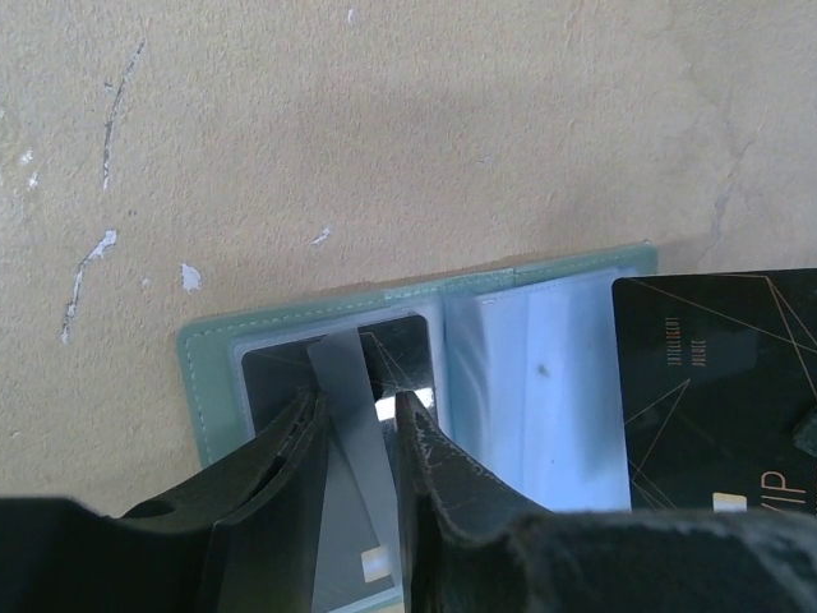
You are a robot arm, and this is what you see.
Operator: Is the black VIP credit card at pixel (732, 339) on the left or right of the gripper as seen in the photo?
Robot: right
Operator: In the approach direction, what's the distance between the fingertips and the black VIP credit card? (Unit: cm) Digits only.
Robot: 1.1
